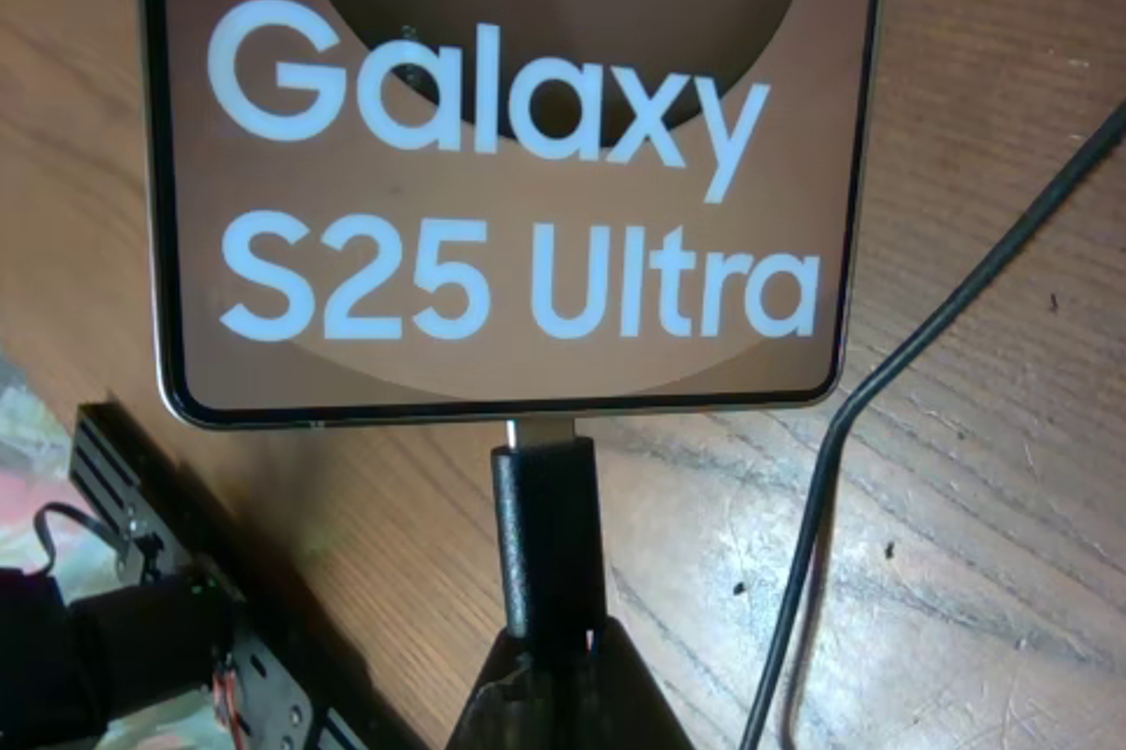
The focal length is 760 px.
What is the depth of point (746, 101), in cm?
8.1
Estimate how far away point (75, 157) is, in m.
0.533
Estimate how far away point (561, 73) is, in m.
0.074
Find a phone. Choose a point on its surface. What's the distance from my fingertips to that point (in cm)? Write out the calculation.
Where the fingertips would meet: pixel (540, 683), depth ≈ 9.5 cm
Phone: pixel (505, 190), depth ≈ 7.5 cm
Forward = object depth − fingertip depth = 7.5 − 9.5 = -2.0 cm
Right of the fingertips ≈ -0.3 cm
Down from the fingertips ≈ -5.6 cm
Total distance = √(forward² + right² + down²) = √((-2.0)² + (-0.3)² + (-5.6)²) = 6.0 cm
